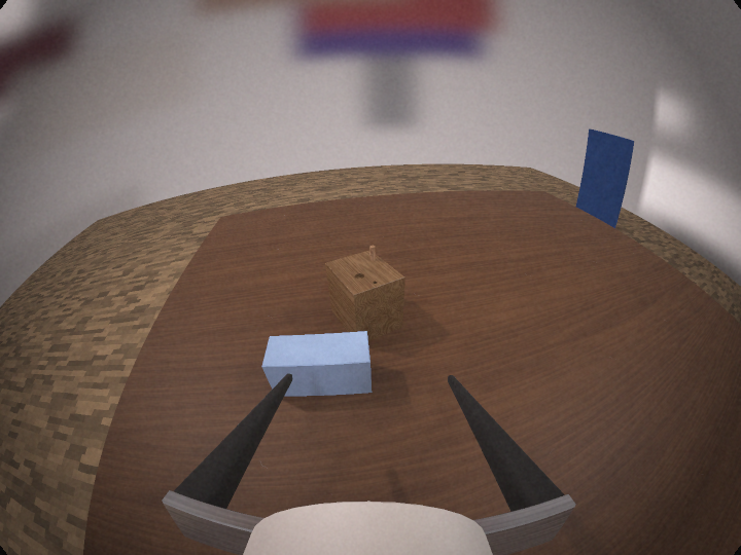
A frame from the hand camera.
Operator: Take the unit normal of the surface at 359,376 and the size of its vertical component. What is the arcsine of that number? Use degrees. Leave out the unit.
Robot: 0
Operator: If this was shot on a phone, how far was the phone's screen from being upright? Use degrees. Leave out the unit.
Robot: 33
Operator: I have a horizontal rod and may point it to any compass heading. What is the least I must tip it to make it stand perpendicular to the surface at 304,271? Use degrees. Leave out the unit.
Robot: 90
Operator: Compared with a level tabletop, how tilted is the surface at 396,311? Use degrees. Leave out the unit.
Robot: 90
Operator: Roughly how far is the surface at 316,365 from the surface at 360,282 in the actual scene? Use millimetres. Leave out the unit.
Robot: 95
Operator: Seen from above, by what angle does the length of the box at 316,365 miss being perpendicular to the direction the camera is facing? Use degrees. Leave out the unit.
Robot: 5
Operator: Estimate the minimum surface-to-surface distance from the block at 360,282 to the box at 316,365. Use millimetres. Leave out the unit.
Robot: 25
